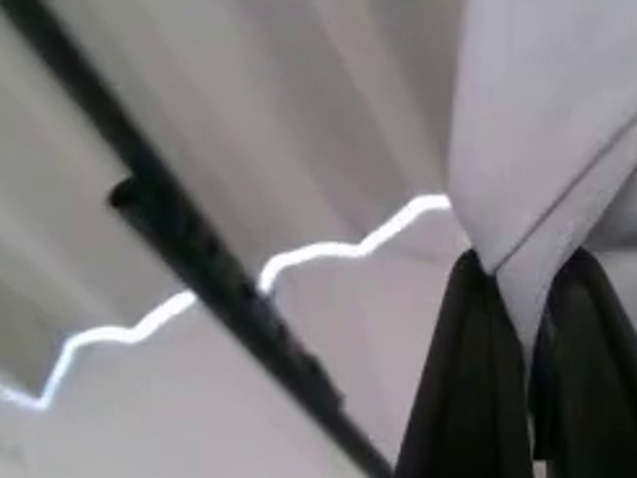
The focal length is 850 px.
Quick one: depth of the surface at (305, 107)?
A: 1.23 metres
B: 2.62 metres
Answer:
A
How far is the surface at (123, 424) from where the picture was taken?
A: 1.38 metres
B: 0.67 metres
Answer:
A
the camera and the surface at (89, 435) more than 2 metres apart?
A: Yes
B: No
Answer:
B
hey which is further back, the surface at (16, 198) or the surface at (139, 164)
A: the surface at (139, 164)
B: the surface at (16, 198)
Answer:
B
I want to know how far the surface at (63, 354) is from the camera.
A: 1.49 metres
B: 1.00 metres
Answer:
A
